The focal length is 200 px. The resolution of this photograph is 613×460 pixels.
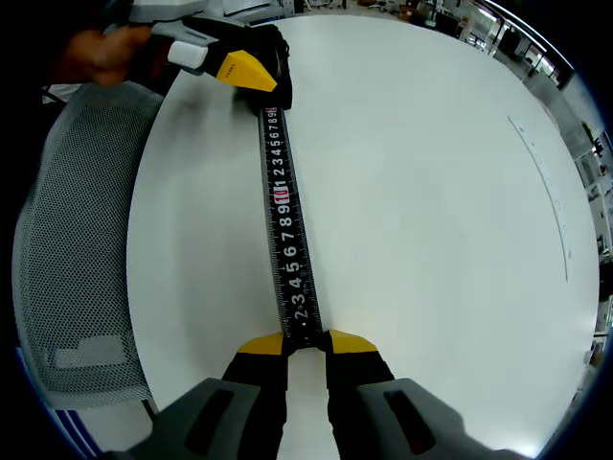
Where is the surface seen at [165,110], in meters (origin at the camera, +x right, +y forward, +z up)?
(-0.215, 0.201, 0.188)

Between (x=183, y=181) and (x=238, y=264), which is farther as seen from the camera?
(x=183, y=181)

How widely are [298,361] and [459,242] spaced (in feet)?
0.508

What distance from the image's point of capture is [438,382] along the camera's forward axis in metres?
0.108

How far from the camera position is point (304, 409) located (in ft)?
0.365

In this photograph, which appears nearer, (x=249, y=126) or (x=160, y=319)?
(x=160, y=319)

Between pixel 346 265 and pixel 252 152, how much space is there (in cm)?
12.3

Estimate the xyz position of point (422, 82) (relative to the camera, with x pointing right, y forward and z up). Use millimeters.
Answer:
(155, 184, 211)

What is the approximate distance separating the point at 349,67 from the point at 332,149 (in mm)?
155

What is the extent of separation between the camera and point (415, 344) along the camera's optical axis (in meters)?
0.119

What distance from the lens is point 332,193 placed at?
0.489 ft

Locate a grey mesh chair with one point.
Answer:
(80, 239)

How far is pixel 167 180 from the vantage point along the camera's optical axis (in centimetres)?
16.4

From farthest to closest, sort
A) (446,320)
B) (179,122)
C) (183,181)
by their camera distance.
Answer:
(179,122)
(183,181)
(446,320)

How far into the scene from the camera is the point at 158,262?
144 millimetres

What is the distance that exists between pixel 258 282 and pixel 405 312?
107 mm

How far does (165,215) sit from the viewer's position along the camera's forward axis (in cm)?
15.5

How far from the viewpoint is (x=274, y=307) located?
5.19 inches
